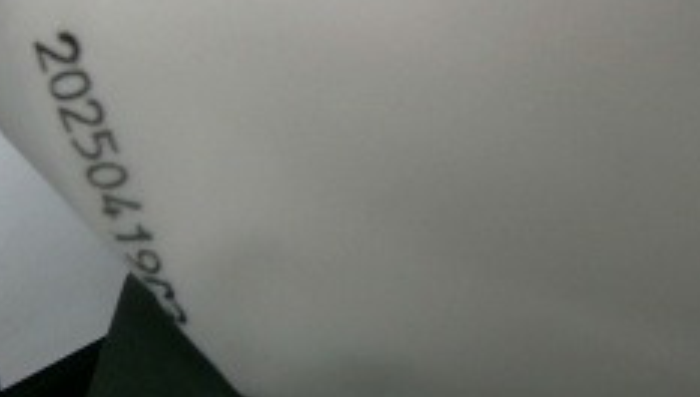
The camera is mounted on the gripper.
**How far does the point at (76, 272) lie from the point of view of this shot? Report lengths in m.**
0.24m.

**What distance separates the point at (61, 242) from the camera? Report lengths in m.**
The depth is 0.26m.

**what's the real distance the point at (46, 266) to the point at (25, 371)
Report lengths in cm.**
That's roughly 4cm.

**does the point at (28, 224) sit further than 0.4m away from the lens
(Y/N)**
N.

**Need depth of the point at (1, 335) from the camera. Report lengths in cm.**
I'd estimate 23cm.

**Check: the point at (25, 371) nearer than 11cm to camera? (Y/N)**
N.

